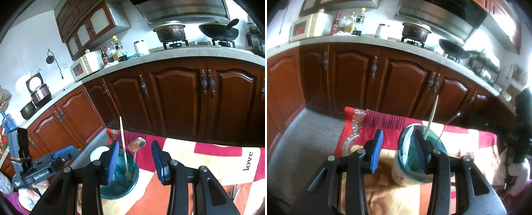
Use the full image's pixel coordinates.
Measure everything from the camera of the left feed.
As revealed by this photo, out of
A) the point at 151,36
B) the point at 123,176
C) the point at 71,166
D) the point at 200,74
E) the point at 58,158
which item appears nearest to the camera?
the point at 58,158

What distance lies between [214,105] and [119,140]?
0.578 meters

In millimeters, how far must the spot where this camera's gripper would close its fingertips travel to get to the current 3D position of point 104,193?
141

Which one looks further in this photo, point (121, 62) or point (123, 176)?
point (121, 62)

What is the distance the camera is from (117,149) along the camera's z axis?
0.110 metres

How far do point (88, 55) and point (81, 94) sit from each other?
521 mm

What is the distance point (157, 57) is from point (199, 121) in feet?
1.636

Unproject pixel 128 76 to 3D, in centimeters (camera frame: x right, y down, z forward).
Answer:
(-3.2, -29.3, 69.2)

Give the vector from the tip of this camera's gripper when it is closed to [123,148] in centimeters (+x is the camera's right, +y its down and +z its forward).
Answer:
(-2.2, 2.8, 7.8)

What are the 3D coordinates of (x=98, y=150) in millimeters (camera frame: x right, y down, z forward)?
(-77, 74, 211)

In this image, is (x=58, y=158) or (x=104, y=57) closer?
(x=58, y=158)

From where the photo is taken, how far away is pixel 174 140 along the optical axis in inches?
11.14

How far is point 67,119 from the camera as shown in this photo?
0.951 metres

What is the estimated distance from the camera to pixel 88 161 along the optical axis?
3.515ft

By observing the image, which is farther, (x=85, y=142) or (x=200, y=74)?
(x=85, y=142)

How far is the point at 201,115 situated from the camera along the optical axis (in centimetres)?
57.1

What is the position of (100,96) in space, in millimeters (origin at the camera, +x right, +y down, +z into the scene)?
(-347, -218, 1032)

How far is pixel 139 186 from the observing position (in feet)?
0.826

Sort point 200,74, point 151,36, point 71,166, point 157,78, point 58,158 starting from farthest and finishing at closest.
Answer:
point 71,166, point 151,36, point 157,78, point 200,74, point 58,158

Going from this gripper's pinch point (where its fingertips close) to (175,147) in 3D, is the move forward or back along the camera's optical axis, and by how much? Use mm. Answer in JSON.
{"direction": "forward", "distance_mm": 141}

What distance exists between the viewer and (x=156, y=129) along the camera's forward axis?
2.952 feet

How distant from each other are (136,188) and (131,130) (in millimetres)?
891

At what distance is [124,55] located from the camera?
0.820 meters

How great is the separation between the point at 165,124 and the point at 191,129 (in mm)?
219

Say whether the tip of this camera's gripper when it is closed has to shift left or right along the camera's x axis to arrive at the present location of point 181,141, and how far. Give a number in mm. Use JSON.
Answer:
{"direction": "right", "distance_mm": 141}

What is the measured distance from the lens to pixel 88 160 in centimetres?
108.7

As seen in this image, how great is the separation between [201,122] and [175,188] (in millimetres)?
709
